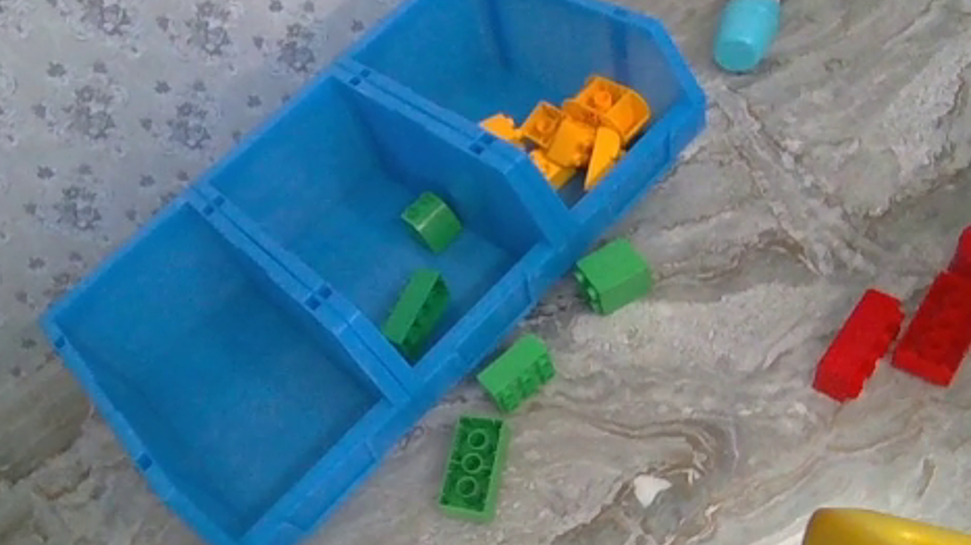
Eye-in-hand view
1. If this photo were flipped left-to-right, on which side would the blue bin @ column 325, row 483 appear, right or left?
Right.
2. If the robot kept only the right half of the image, would the part of the blue bin @ column 325, row 483 still be visible?
No.
